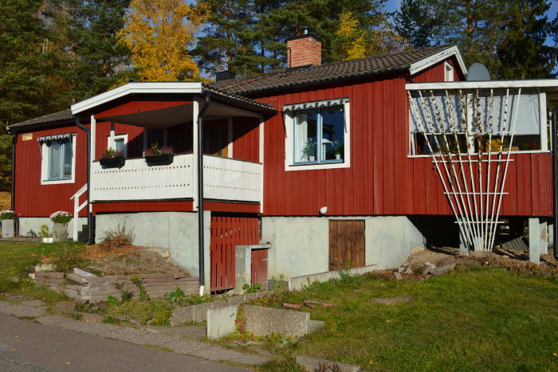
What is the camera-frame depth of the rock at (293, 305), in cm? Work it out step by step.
Edge pixels: (282, 305), (301, 307)
True span parallel to the image plane ≈ 29.4 cm
Span in pixels = √((301 − 282)² + (307 − 305)²) = 19 px
Focal length ≈ 540 px
Depth = focal length × true span / span in pixels = 540 × 29.4 / 19 = 835.6 cm
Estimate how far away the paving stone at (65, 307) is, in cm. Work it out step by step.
Edge pixels: (54, 306), (75, 307)
True span parallel to the image plane ≈ 36.1 cm
Span in pixels = √((75 − 54)² + (307 − 306)²) = 21 px
Depth = focal length × true span / span in pixels = 540 × 36.1 / 21 = 928.3 cm
